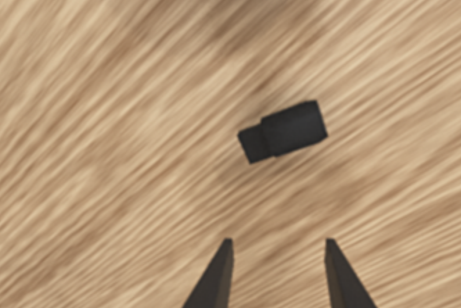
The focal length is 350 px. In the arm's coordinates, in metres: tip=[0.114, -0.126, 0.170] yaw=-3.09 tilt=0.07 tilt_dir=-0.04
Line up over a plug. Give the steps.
Plug: pixel (284, 132)
Spot straight below the gripper: (289, 155)
Offset right in the picture ≈ -0.002 m
Offset up in the picture ≈ 0.022 m
Picture right, in the arm's axes = (cos(yaw), sin(yaw)) = (cos(-3.09), sin(-3.09)) = (-0.999, -0.052)
Picture up, in the arm's axes = (-sin(yaw), cos(yaw)) = (0.052, -0.999)
Move = offset right × picture right + offset up × picture up = -0.002 × (-0.999, -0.052) + 0.022 × (0.052, -0.999) = (0.003, -0.022) m
Target = tip + move = (0.114, -0.126) + (0.003, -0.022) = (0.117, -0.148) m
Length of the move = √(0.003² + (-0.022)²) = 0.022 m
Lined up already (within 0.02 m)? 0.022 ≥ 0.02, so no
